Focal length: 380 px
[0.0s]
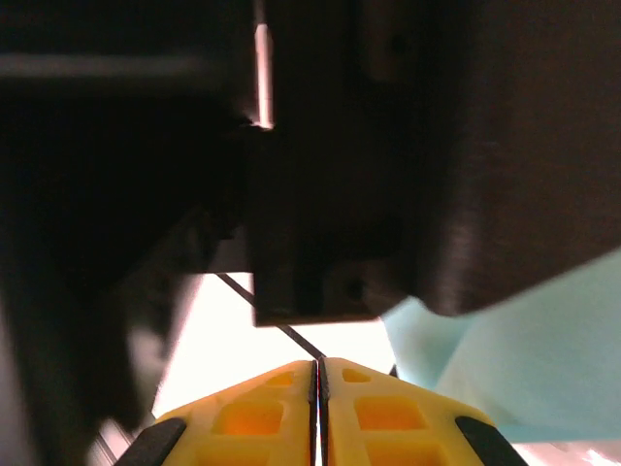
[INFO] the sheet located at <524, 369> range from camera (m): 0.095
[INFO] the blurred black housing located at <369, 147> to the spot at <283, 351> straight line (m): 0.116
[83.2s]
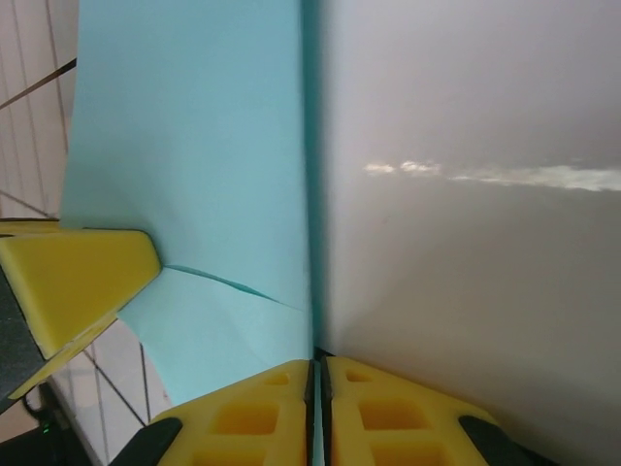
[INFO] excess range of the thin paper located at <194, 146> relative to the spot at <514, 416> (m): 0.053
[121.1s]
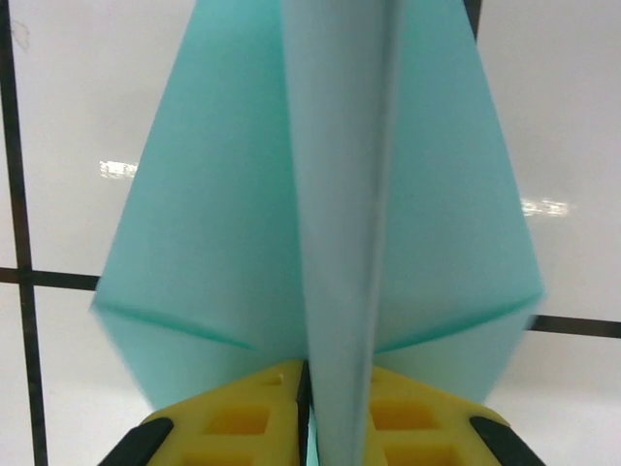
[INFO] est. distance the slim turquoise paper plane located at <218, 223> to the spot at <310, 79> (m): 0.037
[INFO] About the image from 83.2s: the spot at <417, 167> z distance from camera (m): 0.072
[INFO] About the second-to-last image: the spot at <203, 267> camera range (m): 0.130
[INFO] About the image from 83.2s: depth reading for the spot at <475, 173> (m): 0.065
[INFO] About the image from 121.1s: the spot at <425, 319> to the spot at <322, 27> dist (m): 0.067
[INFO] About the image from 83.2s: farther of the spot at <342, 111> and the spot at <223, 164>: spot at <223, 164>
